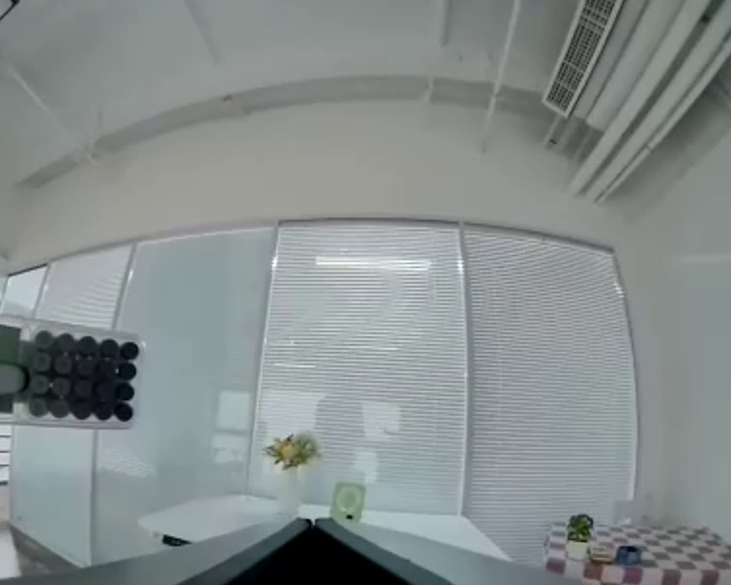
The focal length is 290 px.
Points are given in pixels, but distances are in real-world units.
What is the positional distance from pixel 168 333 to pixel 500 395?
1.823 meters

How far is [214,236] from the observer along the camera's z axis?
67.72 inches

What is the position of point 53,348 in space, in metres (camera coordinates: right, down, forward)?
(-0.269, 0.030, 0.170)

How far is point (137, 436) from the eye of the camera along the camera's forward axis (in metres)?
1.212

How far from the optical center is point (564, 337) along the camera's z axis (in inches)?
55.77

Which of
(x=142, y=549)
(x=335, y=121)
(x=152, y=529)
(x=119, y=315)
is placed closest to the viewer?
(x=152, y=529)

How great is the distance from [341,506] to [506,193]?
1903 mm

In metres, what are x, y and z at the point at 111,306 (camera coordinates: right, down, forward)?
(-1.640, -0.006, 1.529)

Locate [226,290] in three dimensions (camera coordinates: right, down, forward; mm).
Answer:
(-775, -37, 1559)

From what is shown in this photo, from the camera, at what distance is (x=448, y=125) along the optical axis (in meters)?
2.017

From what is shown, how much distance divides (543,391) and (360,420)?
3.015 ft

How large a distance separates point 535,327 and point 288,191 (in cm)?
158.8

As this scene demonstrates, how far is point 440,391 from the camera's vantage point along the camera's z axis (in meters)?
1.311

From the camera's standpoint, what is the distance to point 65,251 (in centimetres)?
177.6

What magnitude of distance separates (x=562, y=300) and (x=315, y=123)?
6.364ft

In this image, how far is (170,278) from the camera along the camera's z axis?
1.611 metres

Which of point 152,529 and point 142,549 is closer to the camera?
point 152,529

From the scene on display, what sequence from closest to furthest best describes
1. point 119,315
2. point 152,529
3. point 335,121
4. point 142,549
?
point 152,529 < point 142,549 < point 119,315 < point 335,121

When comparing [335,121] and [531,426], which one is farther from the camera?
[335,121]

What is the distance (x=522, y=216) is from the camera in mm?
1696

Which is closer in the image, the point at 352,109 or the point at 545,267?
the point at 545,267

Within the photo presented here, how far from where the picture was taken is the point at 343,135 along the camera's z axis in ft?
6.544

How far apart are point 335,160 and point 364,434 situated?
1646 millimetres
